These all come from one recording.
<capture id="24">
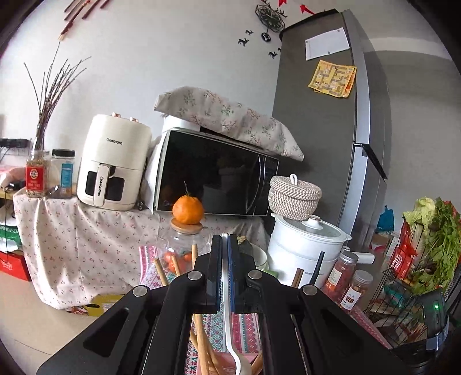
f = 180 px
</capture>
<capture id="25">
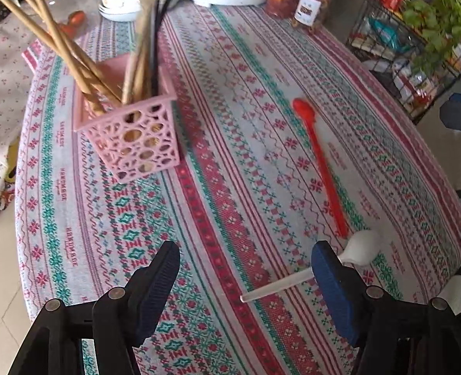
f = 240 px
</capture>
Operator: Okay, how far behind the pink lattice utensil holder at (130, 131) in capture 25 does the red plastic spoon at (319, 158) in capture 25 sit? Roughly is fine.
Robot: By about 3 inches.
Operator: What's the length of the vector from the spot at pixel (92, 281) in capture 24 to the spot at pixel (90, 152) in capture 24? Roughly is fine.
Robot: 17 inches or so.
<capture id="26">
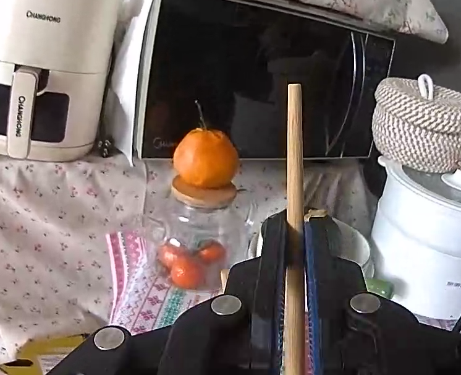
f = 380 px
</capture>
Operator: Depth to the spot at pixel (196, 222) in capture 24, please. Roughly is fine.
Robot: Depth: 18 inches.
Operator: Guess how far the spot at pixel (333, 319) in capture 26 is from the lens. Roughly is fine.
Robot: 3 inches or so.
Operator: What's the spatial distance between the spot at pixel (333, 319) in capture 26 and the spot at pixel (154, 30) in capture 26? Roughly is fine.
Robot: About 19 inches, straight-line.
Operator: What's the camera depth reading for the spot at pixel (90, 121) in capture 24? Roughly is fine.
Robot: That's 23 inches.
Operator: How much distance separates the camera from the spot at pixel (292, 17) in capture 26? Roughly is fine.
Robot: About 21 inches from the camera.
